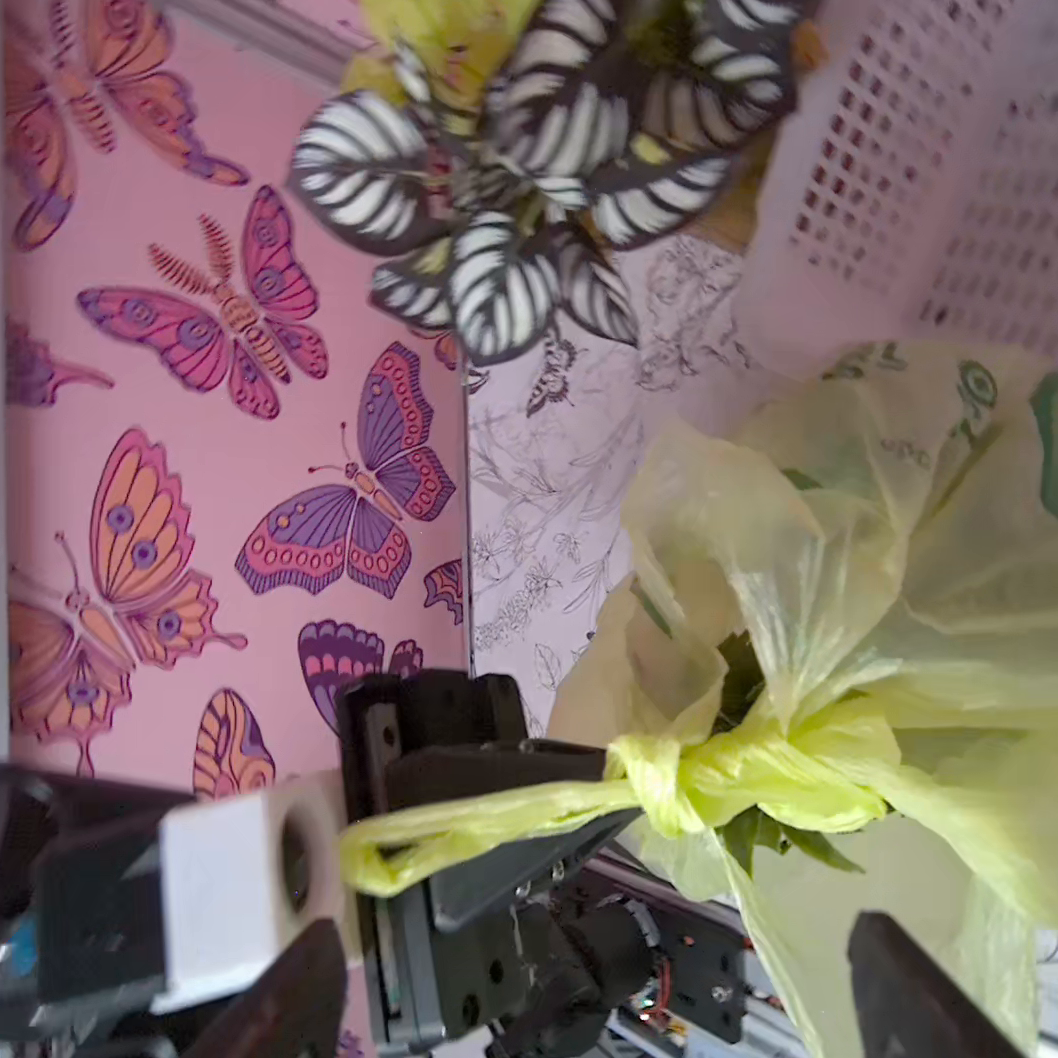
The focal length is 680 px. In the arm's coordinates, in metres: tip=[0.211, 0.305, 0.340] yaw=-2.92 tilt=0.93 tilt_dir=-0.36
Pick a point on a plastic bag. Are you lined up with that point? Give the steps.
Plastic bag: pixel (935, 500)
Where the gripper would land if it went straight down: (936, 790)
Offset right in the picture ≈ -0.009 m
Offset up in the picture ≈ 0.070 m
Picture right, in the arm's axes = (cos(yaw), sin(yaw)) = (cos(-2.92), sin(-2.92)) = (-0.976, -0.220)
Picture up, in the arm's axes = (-sin(yaw), cos(yaw)) = (0.220, -0.976)
Move = offset right × picture right + offset up × picture up = -0.009 × (-0.976, -0.220) + 0.070 × (0.220, -0.976) = (0.024, -0.066) m
New position = tip + move = (0.211, 0.305) + (0.024, -0.066) = (0.235, 0.239) m
Distance to move = √(0.024² + (-0.066)²) = 0.070 m
Lined up (within 0.02 m)? 0.070 ≥ 0.02, so no
